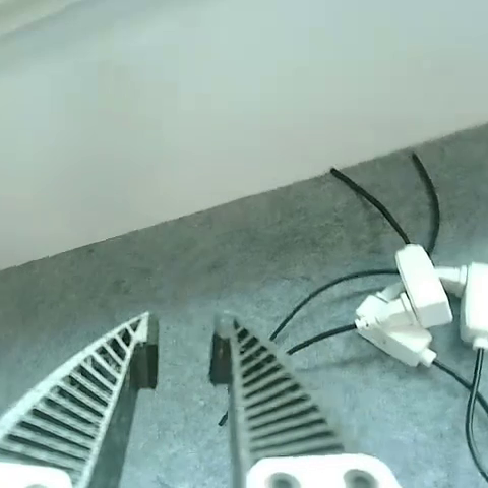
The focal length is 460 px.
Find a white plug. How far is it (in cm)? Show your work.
Position in the image: (426, 294)
Endpoints: (406, 246), (438, 324)
Size in pixels = √((438 - 406)² + (324 - 246)²) = 84 px
True size ≈ 5.4 cm
Distance = focal length × true size / size in pixels = 460 × 5.4 / 84 = 29.6 cm
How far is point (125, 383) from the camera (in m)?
0.105
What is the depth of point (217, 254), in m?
0.432
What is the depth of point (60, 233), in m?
0.489
